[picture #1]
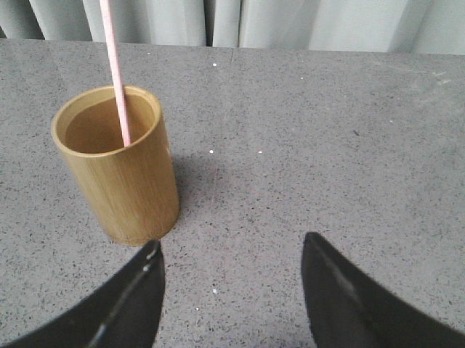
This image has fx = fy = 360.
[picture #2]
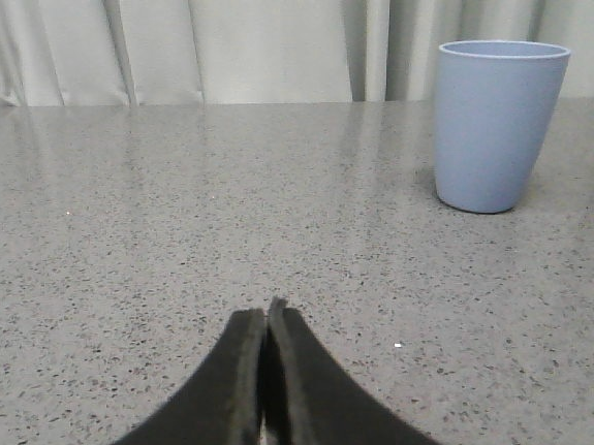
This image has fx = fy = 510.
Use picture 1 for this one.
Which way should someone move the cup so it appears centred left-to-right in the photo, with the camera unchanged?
right
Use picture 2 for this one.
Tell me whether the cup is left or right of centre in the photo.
right
